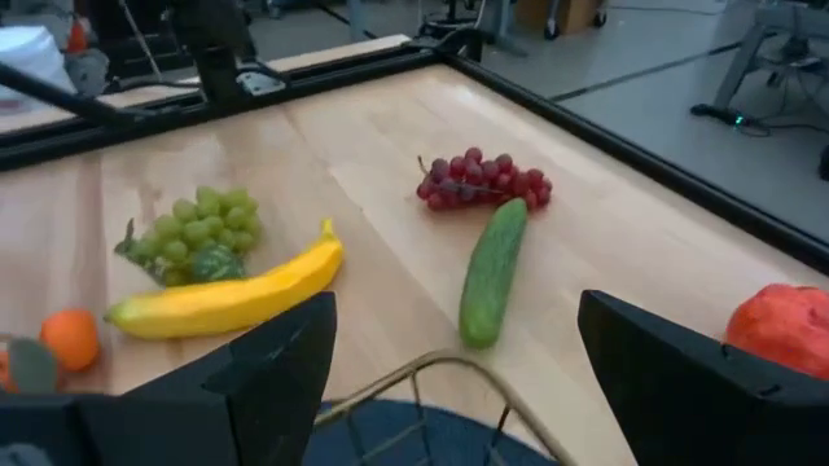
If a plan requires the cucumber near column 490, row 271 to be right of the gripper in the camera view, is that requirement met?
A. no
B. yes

B

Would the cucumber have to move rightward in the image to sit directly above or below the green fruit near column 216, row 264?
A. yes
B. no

B

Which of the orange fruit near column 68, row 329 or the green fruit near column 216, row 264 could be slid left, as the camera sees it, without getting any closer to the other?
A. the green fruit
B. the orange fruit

B

